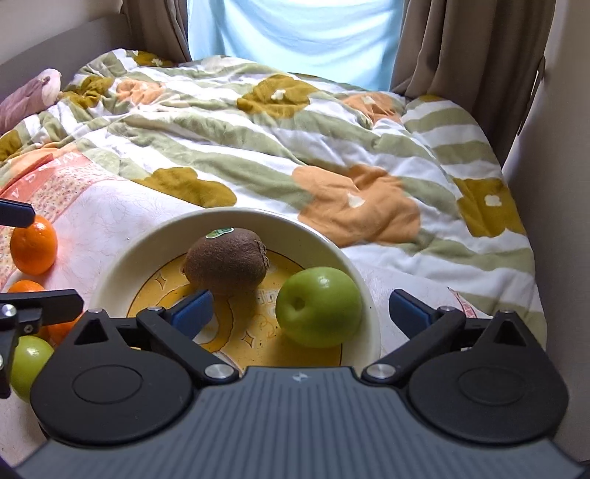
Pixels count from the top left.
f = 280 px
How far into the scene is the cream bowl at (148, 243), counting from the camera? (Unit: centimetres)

19.8 centimetres

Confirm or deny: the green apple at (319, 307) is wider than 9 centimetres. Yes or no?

no

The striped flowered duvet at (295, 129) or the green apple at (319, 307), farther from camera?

the striped flowered duvet

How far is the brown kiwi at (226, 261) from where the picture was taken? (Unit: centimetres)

18.0 centimetres

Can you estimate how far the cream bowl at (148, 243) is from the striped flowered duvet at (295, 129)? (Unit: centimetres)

57.2 centimetres

